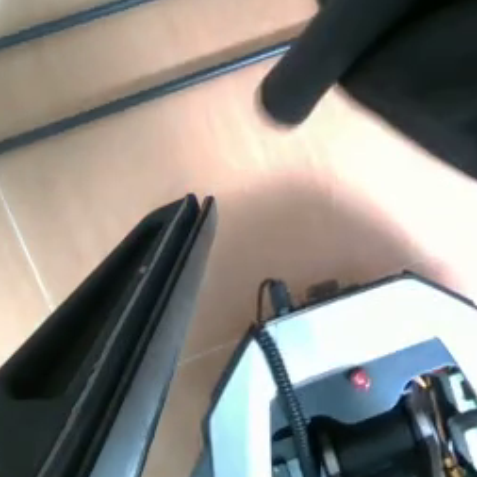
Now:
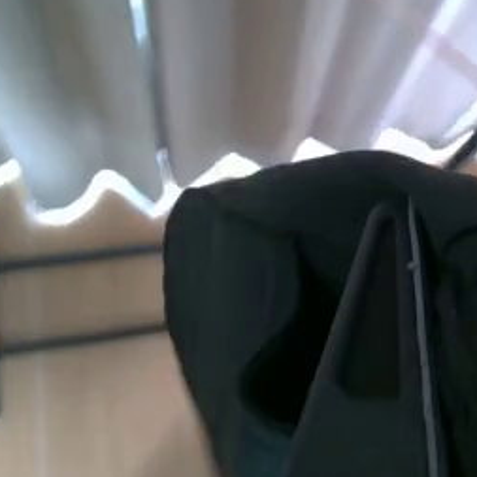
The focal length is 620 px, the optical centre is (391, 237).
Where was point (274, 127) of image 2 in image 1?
out of view
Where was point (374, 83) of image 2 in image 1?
out of view
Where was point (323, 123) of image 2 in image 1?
out of view
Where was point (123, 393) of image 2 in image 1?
[93, 183]
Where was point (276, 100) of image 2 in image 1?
out of view
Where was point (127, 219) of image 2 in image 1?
out of view
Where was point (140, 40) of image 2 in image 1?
out of view
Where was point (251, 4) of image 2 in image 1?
out of view
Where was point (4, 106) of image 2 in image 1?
out of view
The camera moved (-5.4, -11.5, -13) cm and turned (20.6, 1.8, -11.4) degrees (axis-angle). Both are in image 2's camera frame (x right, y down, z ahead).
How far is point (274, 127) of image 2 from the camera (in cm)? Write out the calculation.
In image 1: out of view, so can't triangulate
Depth by eye ~ 123.7 cm
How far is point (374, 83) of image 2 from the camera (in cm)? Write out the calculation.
In image 1: out of view, so can't triangulate
Depth by eye ~ 110.6 cm
